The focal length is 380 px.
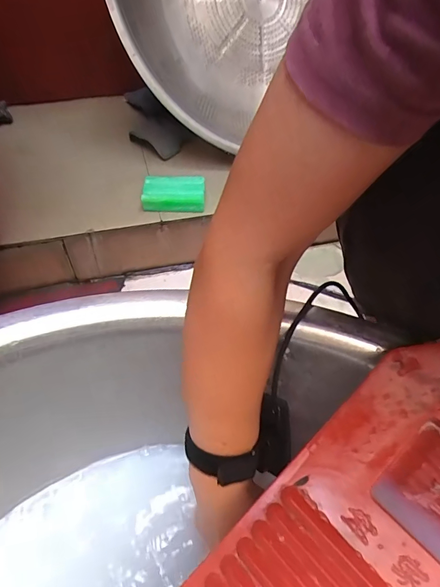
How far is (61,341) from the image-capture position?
353mm

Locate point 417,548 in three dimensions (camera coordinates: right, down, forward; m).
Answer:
(0.132, 0.171, 0.256)

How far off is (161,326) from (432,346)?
9.22 inches

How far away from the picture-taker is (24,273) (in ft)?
2.069

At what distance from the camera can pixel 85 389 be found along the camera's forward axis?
39.1 cm

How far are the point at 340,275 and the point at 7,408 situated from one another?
0.378 m

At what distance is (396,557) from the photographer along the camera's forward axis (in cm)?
25.4

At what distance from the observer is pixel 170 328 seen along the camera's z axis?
0.369 m

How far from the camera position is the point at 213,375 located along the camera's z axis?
27.7cm

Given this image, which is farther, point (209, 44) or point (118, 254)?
point (209, 44)

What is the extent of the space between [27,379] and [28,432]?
65 millimetres

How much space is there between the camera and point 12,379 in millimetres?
356

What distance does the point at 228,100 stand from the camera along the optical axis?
2.571 ft

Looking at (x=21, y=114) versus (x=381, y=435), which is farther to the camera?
(x=21, y=114)

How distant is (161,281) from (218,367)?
43.1cm

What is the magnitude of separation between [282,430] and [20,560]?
0.295 metres

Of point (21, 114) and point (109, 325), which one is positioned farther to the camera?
point (21, 114)

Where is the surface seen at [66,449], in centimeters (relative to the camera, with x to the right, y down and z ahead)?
(-16.7, 16.9, 41.5)

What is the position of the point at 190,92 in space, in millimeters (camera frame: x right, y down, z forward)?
(-57, -384, 732)

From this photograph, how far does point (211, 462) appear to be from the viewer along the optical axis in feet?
1.018

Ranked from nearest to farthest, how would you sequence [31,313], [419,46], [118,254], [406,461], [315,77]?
[419,46]
[315,77]
[406,461]
[31,313]
[118,254]

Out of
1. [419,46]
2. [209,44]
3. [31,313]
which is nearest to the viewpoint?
[419,46]

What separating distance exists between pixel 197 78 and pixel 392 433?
72.5cm
